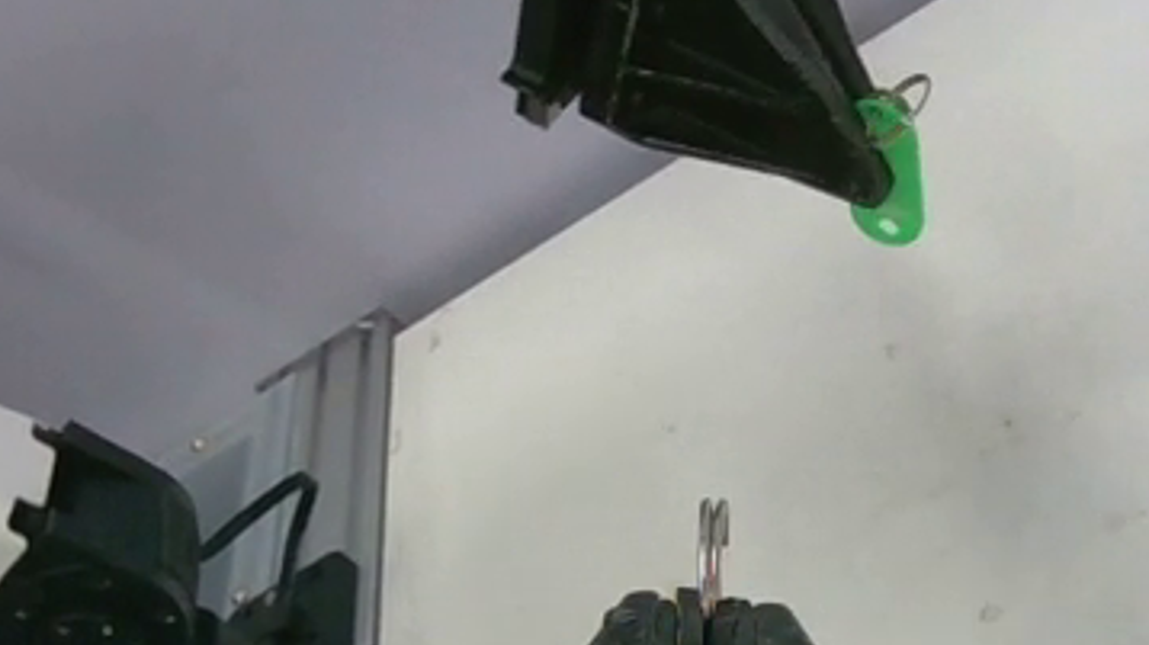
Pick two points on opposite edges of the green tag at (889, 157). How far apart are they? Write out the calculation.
Physical size ≈ 4.3 cm
Endpoints: (889, 97), (889, 245)
Apparent size = 245 − 97 = 148 px
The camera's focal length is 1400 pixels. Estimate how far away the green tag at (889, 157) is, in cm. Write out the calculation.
Depth = focal length × physical size ÷ apparent size = 1400 × 4.3 ÷ 148 = 40.7 cm
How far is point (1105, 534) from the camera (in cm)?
42.0
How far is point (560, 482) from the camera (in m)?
0.586
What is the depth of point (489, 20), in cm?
68.0
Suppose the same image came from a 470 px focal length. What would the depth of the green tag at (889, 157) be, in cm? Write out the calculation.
Depth = focal length × physical size ÷ apparent size = 470 × 4.3 ÷ 148 = 13.7 cm
